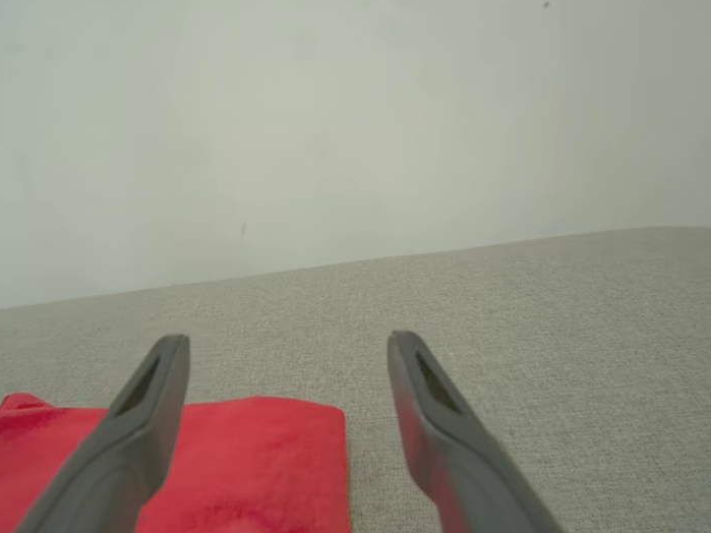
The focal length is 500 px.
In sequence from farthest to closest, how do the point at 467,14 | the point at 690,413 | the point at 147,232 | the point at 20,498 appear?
the point at 147,232
the point at 467,14
the point at 690,413
the point at 20,498

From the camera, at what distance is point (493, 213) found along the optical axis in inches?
26.10

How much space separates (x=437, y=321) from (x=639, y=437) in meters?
0.143

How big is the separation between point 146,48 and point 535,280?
49.8 cm

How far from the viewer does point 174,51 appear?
1.948 ft

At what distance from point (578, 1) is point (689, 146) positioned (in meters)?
0.214

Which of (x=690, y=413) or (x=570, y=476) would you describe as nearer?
(x=570, y=476)

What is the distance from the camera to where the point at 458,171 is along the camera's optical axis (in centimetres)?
64.4

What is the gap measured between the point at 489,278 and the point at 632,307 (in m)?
0.103

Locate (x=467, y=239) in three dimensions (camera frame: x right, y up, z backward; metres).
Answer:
(0.143, 0.033, -0.673)

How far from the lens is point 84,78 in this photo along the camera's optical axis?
60.1 centimetres

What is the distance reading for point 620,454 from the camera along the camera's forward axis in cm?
23.5

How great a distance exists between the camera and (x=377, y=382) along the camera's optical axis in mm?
297

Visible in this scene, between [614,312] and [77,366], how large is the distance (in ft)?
1.252

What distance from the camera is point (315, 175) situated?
0.644 metres

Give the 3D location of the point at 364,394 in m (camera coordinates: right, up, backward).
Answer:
(0.006, -0.074, -0.287)

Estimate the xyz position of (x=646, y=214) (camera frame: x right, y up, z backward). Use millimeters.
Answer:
(358, 62, -664)

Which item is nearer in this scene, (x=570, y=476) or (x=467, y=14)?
(x=570, y=476)

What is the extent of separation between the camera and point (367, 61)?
60.2cm

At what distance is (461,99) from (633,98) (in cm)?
19.1

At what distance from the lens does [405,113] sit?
0.621m

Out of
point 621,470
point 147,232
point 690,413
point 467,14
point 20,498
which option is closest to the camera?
point 20,498
